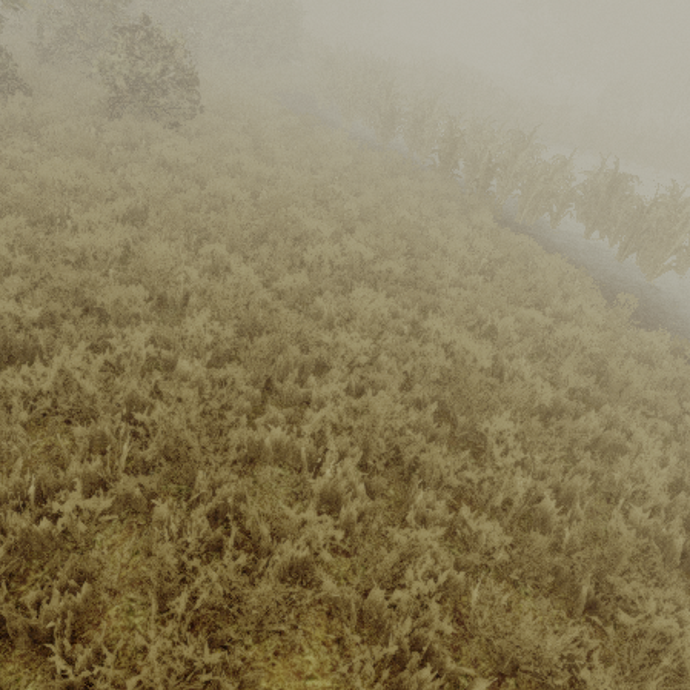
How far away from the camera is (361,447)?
4.90 metres

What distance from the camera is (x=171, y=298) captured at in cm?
639

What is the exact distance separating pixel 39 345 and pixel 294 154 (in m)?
8.07

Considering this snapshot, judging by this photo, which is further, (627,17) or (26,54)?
(627,17)

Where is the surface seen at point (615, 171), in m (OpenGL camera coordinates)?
(6.41, 4.12, -10.90)

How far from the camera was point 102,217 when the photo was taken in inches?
282

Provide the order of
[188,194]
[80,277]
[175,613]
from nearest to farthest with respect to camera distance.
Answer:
[175,613]
[80,277]
[188,194]

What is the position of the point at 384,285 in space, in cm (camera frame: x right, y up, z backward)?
(62, 95, -749)

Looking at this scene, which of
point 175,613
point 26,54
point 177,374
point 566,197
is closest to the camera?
point 175,613

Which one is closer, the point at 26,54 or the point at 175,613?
the point at 175,613

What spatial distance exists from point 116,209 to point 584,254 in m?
9.77

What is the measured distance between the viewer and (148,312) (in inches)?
233

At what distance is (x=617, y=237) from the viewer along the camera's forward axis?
1159 cm

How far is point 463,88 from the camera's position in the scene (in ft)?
73.1

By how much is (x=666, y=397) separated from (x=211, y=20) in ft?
77.4

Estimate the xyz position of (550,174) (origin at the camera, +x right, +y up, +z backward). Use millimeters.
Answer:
(5000, 4157, -11267)

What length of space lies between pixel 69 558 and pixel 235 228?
5134mm

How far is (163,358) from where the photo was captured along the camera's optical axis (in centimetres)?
547

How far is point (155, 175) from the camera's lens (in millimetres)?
8788

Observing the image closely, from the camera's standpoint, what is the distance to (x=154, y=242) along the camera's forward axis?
6.93 m

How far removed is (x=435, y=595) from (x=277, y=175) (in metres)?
8.92

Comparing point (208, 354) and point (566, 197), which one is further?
point (566, 197)
